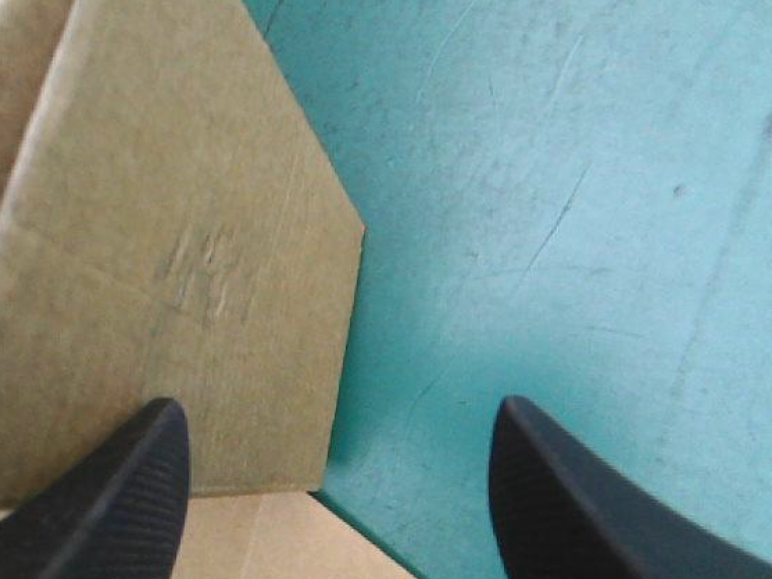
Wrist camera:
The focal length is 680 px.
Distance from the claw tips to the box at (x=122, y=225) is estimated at 5.3 centimetres.
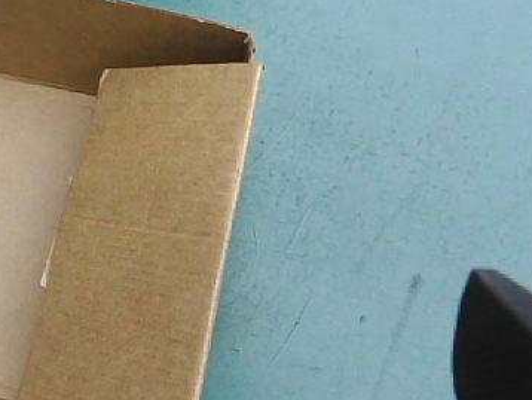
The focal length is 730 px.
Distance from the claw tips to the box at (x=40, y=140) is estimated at 32.2 centimetres.
